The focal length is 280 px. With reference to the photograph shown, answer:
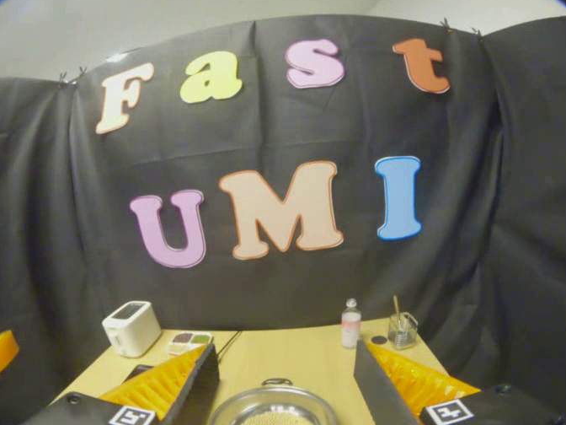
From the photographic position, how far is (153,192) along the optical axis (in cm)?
86.6

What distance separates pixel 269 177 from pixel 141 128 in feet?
1.699

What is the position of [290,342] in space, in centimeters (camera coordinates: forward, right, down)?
(83.1, 2.5, 50.7)

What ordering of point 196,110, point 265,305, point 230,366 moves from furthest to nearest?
1. point 265,305
2. point 196,110
3. point 230,366

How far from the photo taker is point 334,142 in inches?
30.94

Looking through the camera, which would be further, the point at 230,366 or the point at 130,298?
the point at 130,298

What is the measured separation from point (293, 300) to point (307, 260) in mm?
186

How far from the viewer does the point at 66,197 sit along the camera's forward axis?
0.828m

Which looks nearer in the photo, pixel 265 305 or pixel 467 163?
pixel 467 163

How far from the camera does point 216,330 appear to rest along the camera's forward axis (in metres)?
0.956

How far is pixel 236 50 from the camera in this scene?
762mm

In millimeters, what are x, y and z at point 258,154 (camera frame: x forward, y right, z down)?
(812, -73, -202)

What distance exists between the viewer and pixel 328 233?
2.739 feet

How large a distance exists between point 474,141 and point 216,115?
0.851m

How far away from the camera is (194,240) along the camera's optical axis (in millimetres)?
880

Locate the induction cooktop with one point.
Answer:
(137, 371)

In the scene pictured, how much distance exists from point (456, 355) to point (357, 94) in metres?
1.225

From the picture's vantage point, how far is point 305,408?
0.469m
